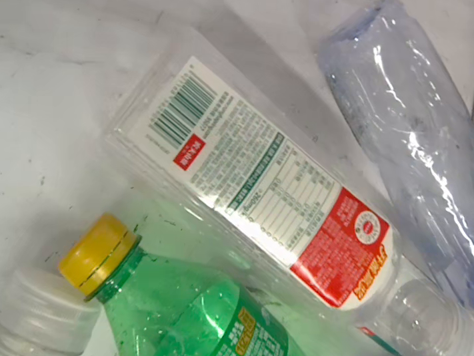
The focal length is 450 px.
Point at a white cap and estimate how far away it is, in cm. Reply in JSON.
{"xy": [41, 306], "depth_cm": 17.5}
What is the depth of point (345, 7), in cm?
25.9
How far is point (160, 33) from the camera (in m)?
0.23
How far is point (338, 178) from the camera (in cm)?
19.0
